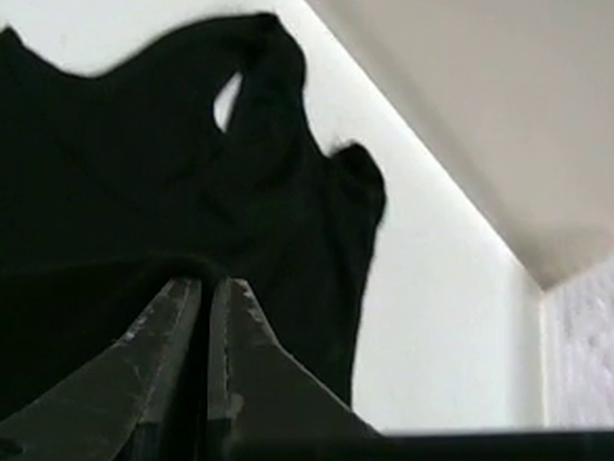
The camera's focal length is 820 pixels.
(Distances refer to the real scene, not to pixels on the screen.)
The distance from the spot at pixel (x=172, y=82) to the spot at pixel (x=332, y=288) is 192 millimeters.
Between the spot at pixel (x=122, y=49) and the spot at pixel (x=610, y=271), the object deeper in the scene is the spot at pixel (x=610, y=271).
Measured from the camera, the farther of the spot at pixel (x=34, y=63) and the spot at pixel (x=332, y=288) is the spot at pixel (x=332, y=288).
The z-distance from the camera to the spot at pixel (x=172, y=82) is 515 millimeters.
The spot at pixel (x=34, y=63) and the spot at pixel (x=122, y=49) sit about 76 millimeters from each other.
